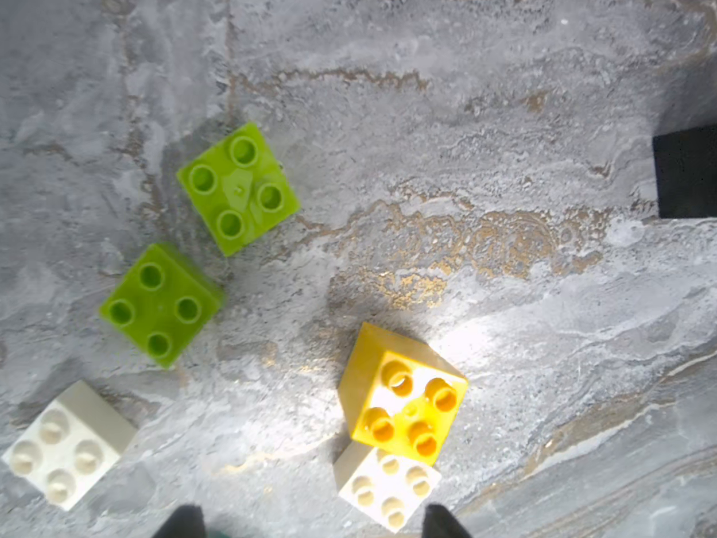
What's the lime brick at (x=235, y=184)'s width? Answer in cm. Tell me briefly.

The lime brick at (x=235, y=184) measures 3.1 cm across.

